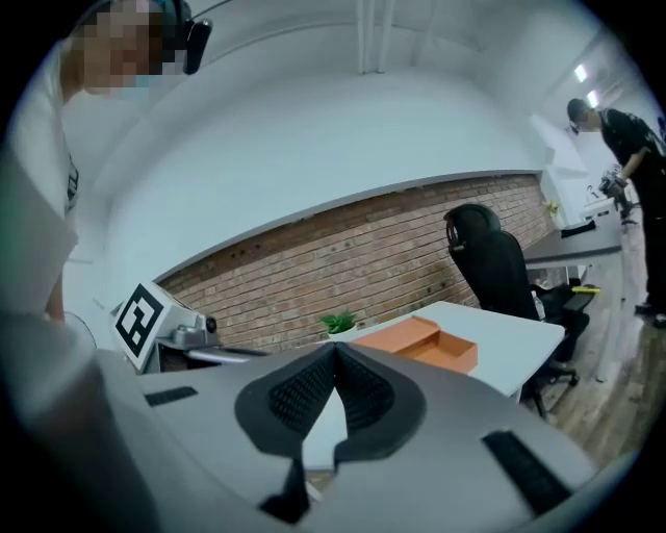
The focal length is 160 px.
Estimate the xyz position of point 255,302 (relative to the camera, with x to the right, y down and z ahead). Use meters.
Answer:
(-0.506, 0.227, 0.917)

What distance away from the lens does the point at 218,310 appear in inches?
36.44

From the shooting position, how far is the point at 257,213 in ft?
2.687

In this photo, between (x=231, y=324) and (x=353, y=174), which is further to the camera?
(x=231, y=324)

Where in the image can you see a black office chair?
(497,264)

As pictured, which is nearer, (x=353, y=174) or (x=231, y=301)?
(x=353, y=174)

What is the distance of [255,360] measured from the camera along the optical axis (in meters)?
0.072

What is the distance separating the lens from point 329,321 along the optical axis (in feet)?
1.824

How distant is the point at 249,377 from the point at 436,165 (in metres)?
1.233

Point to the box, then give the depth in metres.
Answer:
[438,345], 0.364 metres

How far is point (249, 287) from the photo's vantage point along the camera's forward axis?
0.927 metres

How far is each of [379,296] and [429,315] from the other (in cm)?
31.9

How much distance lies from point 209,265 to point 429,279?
1486 mm

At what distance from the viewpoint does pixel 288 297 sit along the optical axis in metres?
0.910

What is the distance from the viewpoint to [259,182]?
833mm

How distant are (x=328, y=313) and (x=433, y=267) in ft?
2.312

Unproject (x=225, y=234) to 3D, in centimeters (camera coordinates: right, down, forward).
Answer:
(-65.9, -19.0, 81.8)

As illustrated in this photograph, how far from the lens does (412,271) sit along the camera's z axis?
2.917ft
